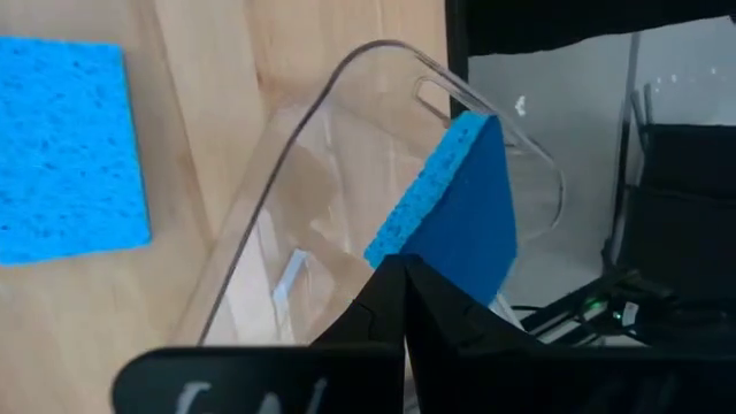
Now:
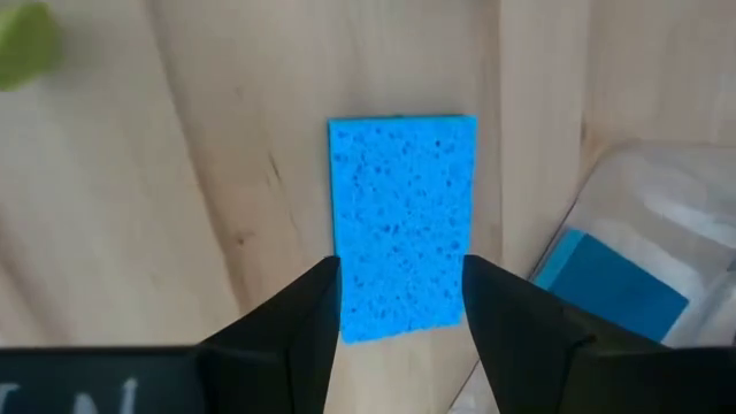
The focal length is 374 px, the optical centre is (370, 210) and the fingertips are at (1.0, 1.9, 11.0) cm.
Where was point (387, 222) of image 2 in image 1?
[31, 138]
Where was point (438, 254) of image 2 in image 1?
[104, 173]
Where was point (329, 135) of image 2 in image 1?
out of view
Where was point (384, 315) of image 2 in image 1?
[48, 234]
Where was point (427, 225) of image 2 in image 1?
[83, 143]
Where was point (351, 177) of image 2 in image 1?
out of view
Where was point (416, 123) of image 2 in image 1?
[44, 42]
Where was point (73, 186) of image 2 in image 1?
out of view
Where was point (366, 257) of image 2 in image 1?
[10, 171]
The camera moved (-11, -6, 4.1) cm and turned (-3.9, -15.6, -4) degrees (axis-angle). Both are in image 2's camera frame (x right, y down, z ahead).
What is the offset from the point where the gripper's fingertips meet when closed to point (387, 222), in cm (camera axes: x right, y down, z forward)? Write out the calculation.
Match in image 1: (31, 138)
Lens distortion: small
Corrected for the turn = (31, 138) rotated by (3.9, 15.6, 4) degrees = (185, 109)
Disparity in x = 185 - 387 = -202 px
Pixels from centre = 185 - 370 = -185 px
Depth = (focal length * move right - pixels from centre * move ahead) / disparity = (374 * (-11) - (-185) * 4.1) / (-202) = (-4114 - (-758.5)) / (-202) = -3355.5 / (-202) = 16.6 cm
Right of the camera = (x - centre x) * depth / focal length = (387 - 370) * 16.6 / 374 = 0.8 cm
Down from the camera = (y - centre y) * depth / focal length = (222 - 210) * 16.6 / 374 = 0.5 cm
Offset = (right, down, depth) - fingertips = (0.8, 0.5, 16.6) - (1.0, 1.9, 11.0) = (-0.2, -1.4, 5.6) cm
Between the fingers? no
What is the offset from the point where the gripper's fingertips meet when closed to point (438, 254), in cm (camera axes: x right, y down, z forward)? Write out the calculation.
Match in image 1: (104, 173)
Lens distortion: small
Corrected for the turn = (104, 173) rotated by (3.9, 15.6, 4) degrees = (237, 141)
Disparity in x = 237 - 438 = -201 px
Pixels from centre = 237 - 370 = -133 px
Depth = (focal length * move right - pixels from centre * move ahead) / disparity = (374 * (-11) - (-133) * 4.1) / (-201) = (-4114 - (-545.3)) / (-201) = -3568.7 / (-201) = 17.8 cm
Right of the camera = (x - centre x) * depth / focal length = (438 - 370) * 17.8 / 374 = 3.2 cm
Down from the camera = (y - centre y) * depth / focal length = (254 - 210) * 17.8 / 374 = 2.1 cm
Offset = (right, down, depth) - fingertips = (3.2, 2.1, 17.8) - (1.0, 1.9, 11.0) = (2.2, 0.2, 6.8) cm
Between the fingers? no
